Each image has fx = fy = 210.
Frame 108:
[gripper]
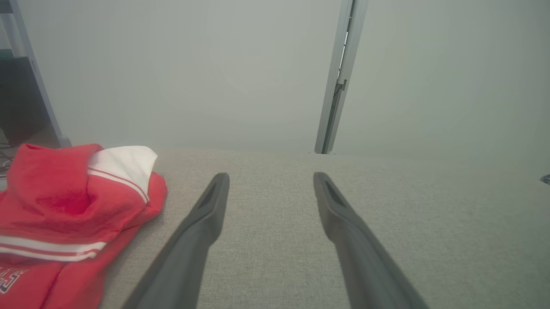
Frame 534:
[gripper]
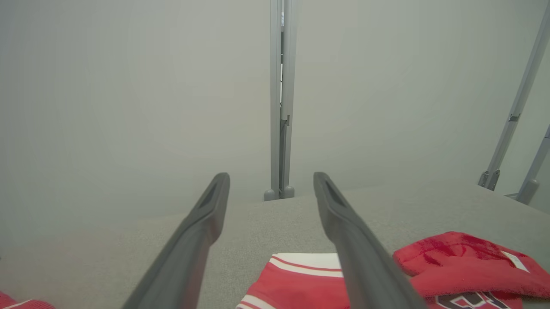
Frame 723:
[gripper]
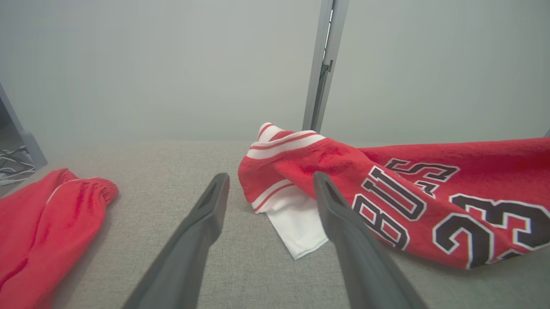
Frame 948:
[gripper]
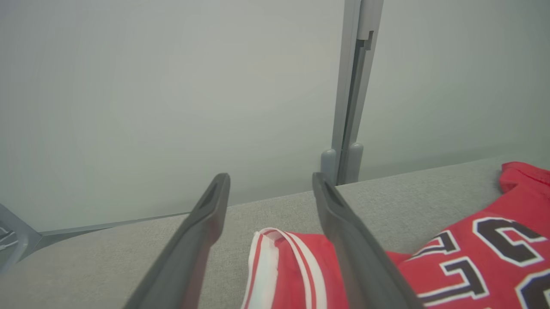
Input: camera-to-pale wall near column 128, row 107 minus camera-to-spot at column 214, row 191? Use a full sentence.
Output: Depth-wise, the pale wall near column 128, row 107 exceeds the spot at column 214, row 191 by 33.3 cm.
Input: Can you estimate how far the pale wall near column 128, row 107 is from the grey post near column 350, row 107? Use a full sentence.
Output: Between the grey post near column 350, row 107 and the pale wall near column 128, row 107, the distance is 48.2 cm.
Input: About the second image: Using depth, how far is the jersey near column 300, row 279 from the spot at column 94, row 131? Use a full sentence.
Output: The distance from the jersey near column 300, row 279 to the spot at column 94, row 131 is 64.2 cm.
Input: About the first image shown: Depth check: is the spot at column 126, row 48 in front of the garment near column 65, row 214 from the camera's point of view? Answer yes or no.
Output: no
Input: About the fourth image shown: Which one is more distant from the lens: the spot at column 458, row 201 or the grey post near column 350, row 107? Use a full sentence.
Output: Comparing how far the spot at column 458, row 201 and the grey post near column 350, row 107 are from the camera, the farther is the grey post near column 350, row 107.
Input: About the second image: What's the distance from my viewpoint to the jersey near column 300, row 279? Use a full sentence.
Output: The jersey near column 300, row 279 lies at roughly 24.6 cm from the camera.
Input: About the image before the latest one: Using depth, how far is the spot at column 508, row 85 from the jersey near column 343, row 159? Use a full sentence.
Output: From the spot at column 508, row 85 to the jersey near column 343, row 159 it is 92.7 cm.
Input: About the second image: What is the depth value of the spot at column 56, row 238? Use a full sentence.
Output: Relative to the camera, the spot at column 56, row 238 sits at a depth of 35.4 cm.
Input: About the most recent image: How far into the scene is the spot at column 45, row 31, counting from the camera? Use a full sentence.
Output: The camera is separated from the spot at column 45, row 31 by 32.3 cm.
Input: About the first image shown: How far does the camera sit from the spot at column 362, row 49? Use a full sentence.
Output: The spot at column 362, row 49 sits 65.2 cm from the camera.
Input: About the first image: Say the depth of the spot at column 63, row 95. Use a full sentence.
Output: The spot at column 63, row 95 has a depth from the camera of 69.5 cm.
